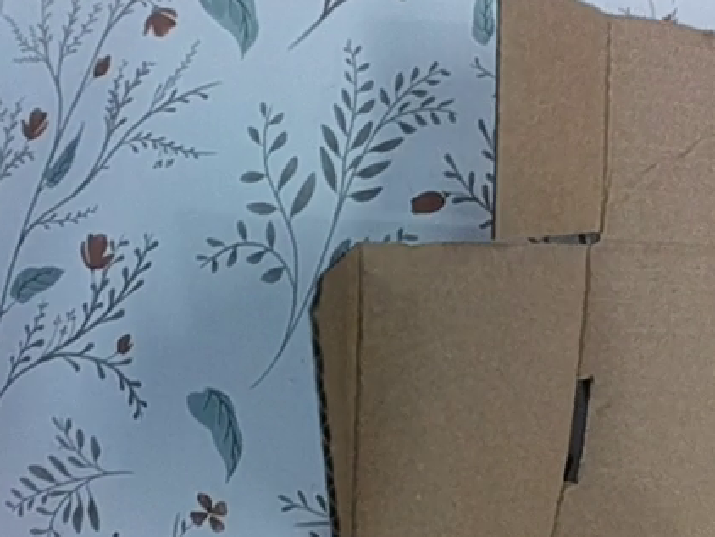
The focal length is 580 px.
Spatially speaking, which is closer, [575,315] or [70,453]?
[575,315]

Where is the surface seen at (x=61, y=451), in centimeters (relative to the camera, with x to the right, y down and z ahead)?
(-9.7, 6.0, 16.7)

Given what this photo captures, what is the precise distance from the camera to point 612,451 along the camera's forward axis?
0.469 feet

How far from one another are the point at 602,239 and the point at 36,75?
0.625 feet

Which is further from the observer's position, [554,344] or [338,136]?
[338,136]

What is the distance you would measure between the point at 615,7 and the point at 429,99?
0.225 ft

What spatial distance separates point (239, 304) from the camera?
163 millimetres

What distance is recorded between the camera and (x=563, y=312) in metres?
0.141

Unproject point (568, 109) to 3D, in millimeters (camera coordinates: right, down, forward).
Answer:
(54, -41, 138)

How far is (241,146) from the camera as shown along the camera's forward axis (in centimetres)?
16.5

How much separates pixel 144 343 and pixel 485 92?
125 mm

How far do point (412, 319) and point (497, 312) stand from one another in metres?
0.021

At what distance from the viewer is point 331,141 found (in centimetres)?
16.2

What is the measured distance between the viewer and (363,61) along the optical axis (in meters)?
0.163

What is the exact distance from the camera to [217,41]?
168 mm

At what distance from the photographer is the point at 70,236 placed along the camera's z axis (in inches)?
6.67

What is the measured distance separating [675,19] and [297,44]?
0.120 m

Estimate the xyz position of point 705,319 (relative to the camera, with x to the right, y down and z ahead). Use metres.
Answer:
(0.099, 0.014, 0.143)

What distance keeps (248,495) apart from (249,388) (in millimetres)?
33

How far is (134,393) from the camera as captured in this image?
0.165 m
